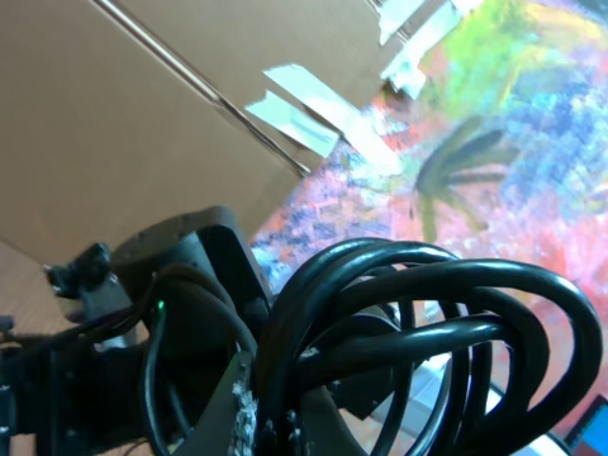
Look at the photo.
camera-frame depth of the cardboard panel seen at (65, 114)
About 25.4 in.

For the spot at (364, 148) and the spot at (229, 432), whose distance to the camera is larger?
The spot at (364, 148).

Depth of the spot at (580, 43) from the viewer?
About 32.0 in.

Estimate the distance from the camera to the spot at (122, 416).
About 8.7 in.

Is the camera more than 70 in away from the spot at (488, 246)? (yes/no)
No.

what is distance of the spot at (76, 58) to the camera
About 24.5 in.

